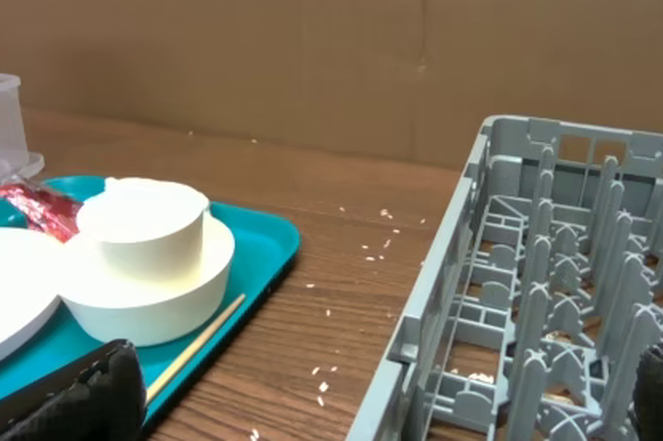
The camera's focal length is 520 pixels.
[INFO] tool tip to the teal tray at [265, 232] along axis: 34.1 cm
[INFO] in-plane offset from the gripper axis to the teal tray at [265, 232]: left by 11.3 cm / down by 17.0 cm
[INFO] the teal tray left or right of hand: left
